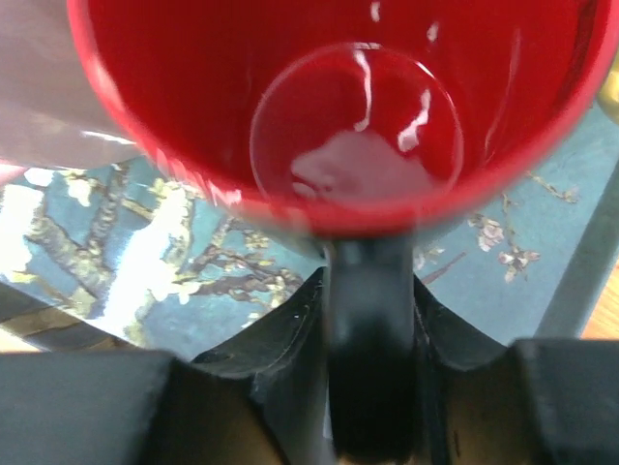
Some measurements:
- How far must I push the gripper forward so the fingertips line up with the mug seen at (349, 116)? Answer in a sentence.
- The fingertips would draw level with the mug seen at (349, 116) after a forward move of 50 millimeters.
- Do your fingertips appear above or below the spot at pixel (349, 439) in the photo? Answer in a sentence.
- The fingertips appear above the spot at pixel (349, 439) in the photo.
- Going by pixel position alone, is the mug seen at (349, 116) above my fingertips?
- Yes.
